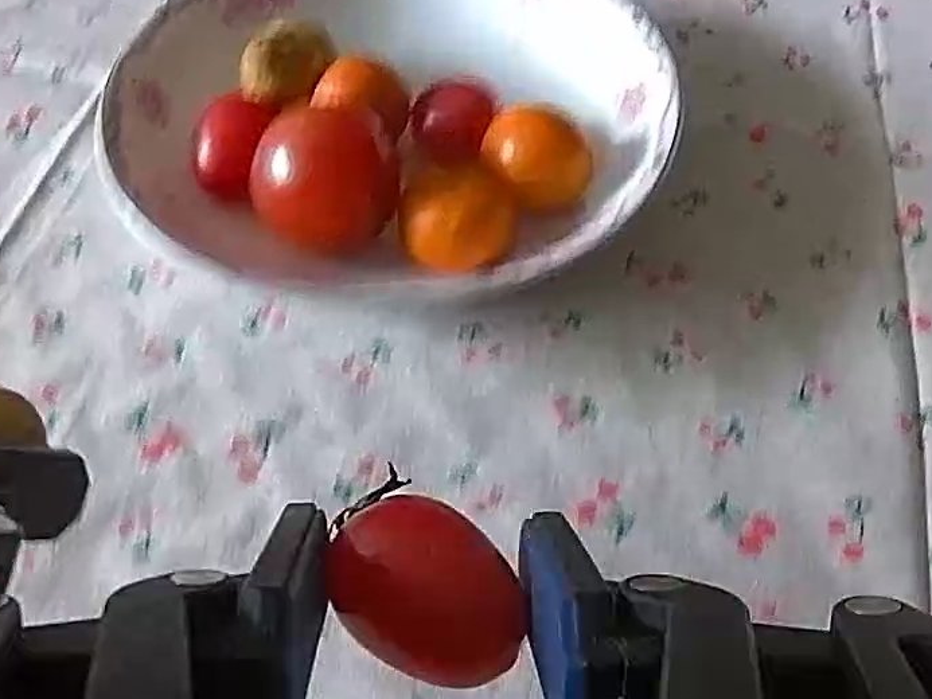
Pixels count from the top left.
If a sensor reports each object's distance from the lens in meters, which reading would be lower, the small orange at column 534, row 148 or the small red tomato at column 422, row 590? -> the small red tomato
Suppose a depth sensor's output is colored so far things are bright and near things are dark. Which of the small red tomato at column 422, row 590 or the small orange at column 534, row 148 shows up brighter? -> the small orange
